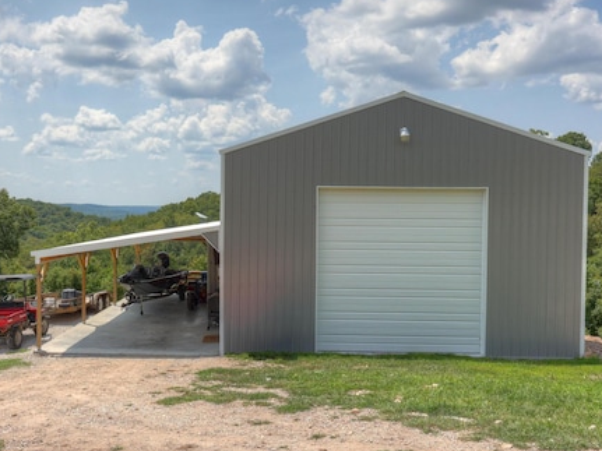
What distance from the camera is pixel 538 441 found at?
18.1 feet

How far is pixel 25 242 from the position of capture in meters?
44.7

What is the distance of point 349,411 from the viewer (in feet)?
21.8

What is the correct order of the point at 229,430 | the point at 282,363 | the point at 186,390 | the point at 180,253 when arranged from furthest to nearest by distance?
1. the point at 180,253
2. the point at 282,363
3. the point at 186,390
4. the point at 229,430

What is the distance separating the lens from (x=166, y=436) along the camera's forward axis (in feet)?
19.1

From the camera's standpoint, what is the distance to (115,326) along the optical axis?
13.5 meters

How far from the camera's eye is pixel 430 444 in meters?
5.46

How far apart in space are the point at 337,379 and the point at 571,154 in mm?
5629

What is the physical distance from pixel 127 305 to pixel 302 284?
22.9ft

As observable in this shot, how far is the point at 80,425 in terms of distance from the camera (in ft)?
20.7

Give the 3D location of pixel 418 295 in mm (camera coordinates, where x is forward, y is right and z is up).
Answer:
(10608, 2042, -1216)

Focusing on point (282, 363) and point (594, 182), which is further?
point (594, 182)

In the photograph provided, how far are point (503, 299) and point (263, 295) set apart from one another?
4.09 metres

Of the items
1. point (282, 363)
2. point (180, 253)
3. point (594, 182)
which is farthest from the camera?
point (594, 182)

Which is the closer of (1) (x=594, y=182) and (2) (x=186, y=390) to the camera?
(2) (x=186, y=390)

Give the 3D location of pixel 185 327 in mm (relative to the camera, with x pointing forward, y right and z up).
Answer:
(13276, -2507, -2208)

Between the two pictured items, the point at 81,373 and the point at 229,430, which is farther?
the point at 81,373

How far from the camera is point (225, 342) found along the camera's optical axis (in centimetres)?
1048

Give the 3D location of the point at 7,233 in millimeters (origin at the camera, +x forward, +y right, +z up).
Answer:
(27650, -13125, -380)

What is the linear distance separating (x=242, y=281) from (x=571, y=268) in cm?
558

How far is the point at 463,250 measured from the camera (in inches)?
415

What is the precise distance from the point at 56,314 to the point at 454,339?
9.71m

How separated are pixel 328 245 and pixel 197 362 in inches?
116
